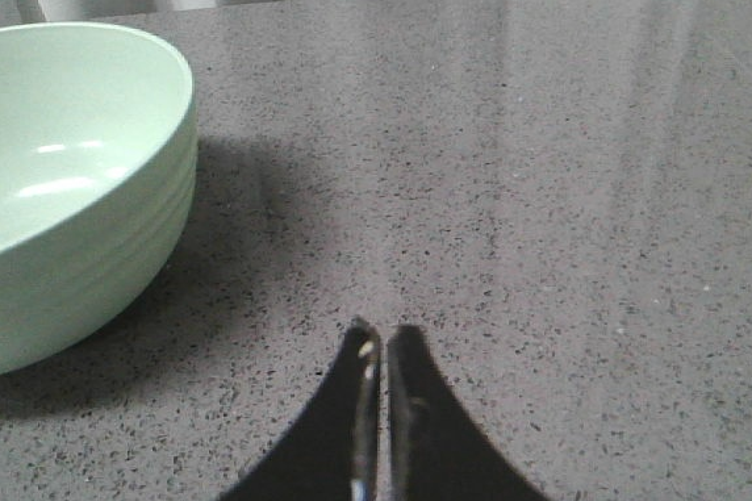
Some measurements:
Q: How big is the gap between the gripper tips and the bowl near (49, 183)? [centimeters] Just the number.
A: 30.4
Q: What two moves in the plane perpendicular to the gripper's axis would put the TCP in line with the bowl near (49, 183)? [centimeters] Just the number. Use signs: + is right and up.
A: -18.0, -4.8
